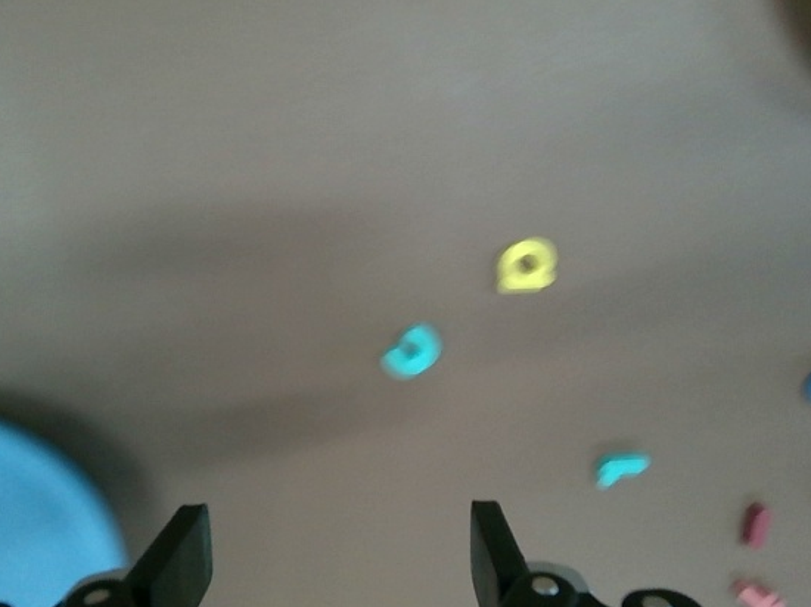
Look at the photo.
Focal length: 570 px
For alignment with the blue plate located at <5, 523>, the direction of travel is left.
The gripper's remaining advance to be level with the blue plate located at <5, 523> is 14 cm.
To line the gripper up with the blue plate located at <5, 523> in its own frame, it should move 19 cm to the left and 7 cm down.
